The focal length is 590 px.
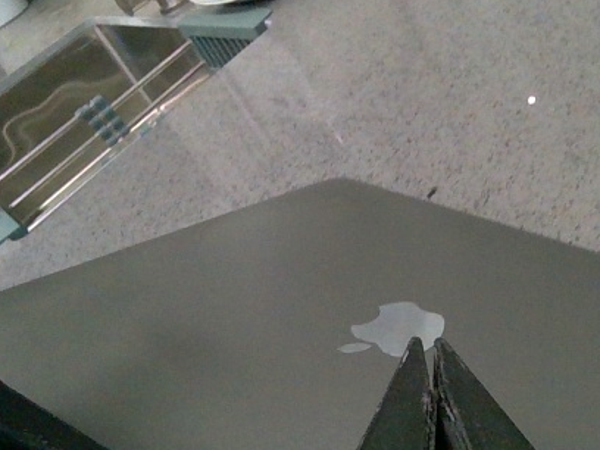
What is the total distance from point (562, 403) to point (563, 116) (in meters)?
0.187

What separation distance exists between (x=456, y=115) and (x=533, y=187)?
0.096 meters

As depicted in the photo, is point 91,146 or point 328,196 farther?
point 91,146

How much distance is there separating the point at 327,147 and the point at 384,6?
21.2cm

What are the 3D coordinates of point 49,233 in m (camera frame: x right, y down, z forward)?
(-0.214, 0.007, 0.528)

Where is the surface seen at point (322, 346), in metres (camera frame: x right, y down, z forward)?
(0.011, 0.055, 0.268)

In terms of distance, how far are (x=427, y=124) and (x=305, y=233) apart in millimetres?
115

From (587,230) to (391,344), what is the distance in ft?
0.351

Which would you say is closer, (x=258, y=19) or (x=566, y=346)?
(x=566, y=346)

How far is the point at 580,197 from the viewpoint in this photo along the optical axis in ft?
0.907

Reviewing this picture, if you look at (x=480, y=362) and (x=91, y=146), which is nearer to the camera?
(x=480, y=362)

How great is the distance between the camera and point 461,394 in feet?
0.265

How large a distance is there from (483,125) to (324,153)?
0.379 ft

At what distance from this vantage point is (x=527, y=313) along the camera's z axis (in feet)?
0.771

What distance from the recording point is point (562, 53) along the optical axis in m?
0.368

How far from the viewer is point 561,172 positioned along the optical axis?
29.4 cm

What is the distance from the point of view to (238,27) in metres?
0.690

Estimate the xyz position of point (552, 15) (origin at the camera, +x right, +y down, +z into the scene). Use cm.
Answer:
(18.4, -15.3, 40.7)

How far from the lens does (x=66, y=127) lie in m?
0.757

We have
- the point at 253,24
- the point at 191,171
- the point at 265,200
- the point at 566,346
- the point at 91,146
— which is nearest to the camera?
the point at 566,346

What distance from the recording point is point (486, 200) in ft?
1.008

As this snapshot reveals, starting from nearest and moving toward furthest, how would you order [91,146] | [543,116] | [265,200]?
[543,116] → [265,200] → [91,146]

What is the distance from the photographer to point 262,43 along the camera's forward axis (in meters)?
0.625
